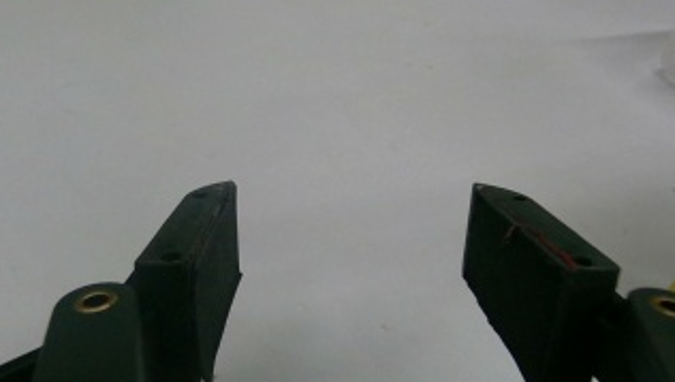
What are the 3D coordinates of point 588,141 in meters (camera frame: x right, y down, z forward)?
(0.143, -0.028, 0.274)

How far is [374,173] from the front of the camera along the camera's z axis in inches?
8.99

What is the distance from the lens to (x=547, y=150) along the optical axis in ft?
0.863

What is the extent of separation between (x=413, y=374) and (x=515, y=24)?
323 mm

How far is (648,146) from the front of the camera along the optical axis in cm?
27.9

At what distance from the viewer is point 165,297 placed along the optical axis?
0.065m

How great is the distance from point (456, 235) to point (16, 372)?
0.176 metres

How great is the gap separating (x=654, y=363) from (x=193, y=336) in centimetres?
6.1

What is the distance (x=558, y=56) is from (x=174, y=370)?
36.1 cm

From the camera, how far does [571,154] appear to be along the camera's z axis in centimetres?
26.3

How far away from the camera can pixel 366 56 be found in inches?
12.28

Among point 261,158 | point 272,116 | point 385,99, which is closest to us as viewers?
point 261,158

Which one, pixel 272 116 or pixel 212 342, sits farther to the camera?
pixel 272 116

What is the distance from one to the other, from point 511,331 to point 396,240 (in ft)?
0.364

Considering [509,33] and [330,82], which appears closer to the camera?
[330,82]

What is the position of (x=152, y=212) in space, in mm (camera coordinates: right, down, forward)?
(-78, 9, 191)

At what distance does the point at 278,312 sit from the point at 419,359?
52mm

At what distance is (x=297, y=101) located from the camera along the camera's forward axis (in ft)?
0.868

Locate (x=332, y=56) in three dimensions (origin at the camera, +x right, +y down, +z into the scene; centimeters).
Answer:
(-0.4, -8.9, 30.6)

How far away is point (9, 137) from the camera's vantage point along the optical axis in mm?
210

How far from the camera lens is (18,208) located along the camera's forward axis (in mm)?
182

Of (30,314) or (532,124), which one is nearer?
(30,314)

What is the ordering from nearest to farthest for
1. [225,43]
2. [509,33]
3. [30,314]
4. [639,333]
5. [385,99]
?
[639,333] < [30,314] < [385,99] < [225,43] < [509,33]
